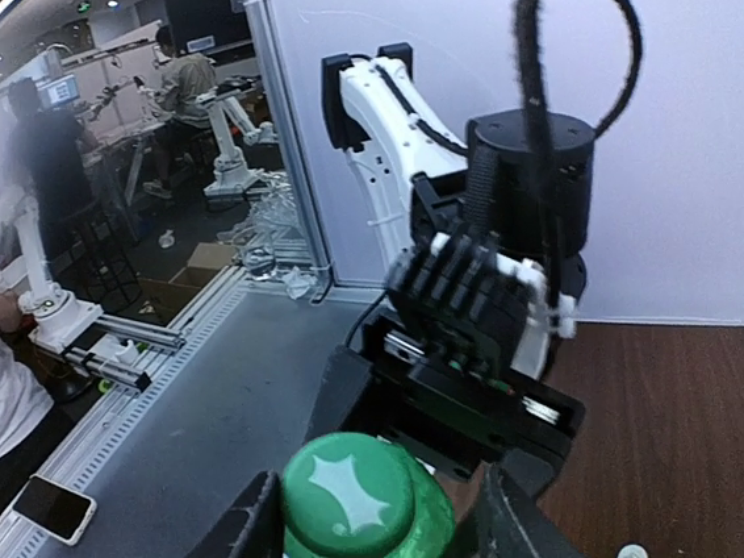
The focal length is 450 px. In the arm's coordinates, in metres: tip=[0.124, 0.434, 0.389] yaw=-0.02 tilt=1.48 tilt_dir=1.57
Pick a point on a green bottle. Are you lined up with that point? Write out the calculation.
Green bottle: pixel (366, 511)
Spot straight below the gripper: (381, 494)
Gap right in the image ≈ -0.002 m
Gap up in the image ≈ -0.009 m
Image right, in the arm's axes = (cos(yaw), sin(yaw)) = (cos(-0.02), sin(-0.02)) = (1.000, -0.020)
Image up, in the arm's axes = (-sin(yaw), cos(yaw)) = (0.020, 1.000)
Move = gap right × image right + gap up × image up = -0.002 × (1.000, -0.020) + (-0.009) × (0.020, 1.000) = (-0.002, -0.009) m
Goal = tip + move = (0.124, 0.434) + (-0.002, -0.009) = (0.122, 0.425) m
Distance to move = √((-0.002)² + (-0.009)²) = 0.009 m
Lined up (within 0.02 m)? 0.009 < 0.02, so yes
